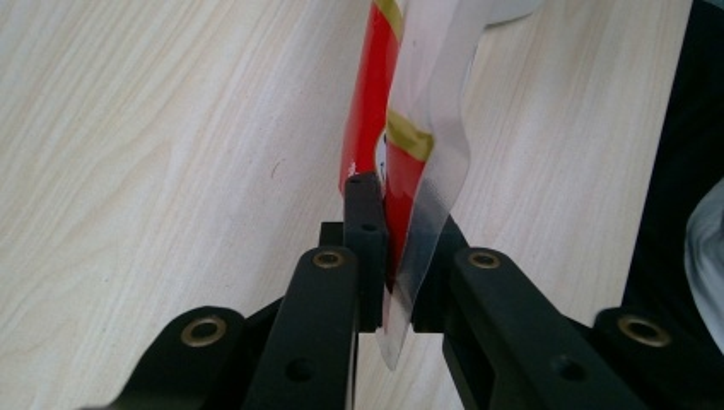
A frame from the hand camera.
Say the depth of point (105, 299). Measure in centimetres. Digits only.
17.2
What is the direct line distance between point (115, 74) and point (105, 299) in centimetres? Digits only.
12.1
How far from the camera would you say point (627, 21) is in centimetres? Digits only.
21.6
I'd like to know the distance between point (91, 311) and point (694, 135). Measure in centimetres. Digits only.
40.5
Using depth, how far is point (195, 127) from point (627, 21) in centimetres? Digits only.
25.4
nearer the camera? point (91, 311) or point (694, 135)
point (91, 311)
